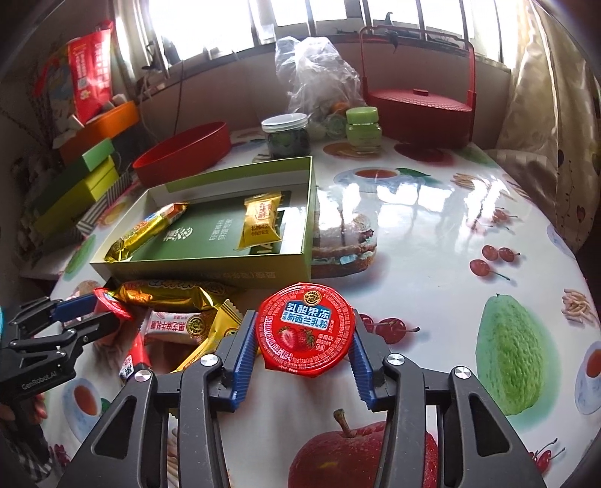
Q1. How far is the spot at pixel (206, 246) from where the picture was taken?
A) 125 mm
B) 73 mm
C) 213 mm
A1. C

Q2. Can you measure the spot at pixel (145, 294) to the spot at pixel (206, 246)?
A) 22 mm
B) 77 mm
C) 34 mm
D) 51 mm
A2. B

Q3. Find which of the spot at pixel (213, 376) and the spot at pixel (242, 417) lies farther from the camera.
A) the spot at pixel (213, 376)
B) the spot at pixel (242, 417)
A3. B

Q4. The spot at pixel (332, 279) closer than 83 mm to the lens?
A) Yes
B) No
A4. B

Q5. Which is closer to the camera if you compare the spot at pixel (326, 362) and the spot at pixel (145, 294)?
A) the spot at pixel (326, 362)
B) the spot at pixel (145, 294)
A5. A

